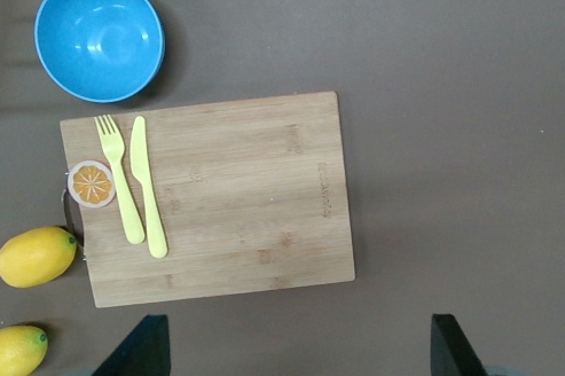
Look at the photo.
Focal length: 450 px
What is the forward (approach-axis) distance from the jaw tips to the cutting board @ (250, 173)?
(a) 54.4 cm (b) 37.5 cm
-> b
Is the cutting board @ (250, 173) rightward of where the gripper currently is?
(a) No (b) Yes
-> a
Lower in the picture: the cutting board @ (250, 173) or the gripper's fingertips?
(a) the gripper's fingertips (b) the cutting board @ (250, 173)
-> a
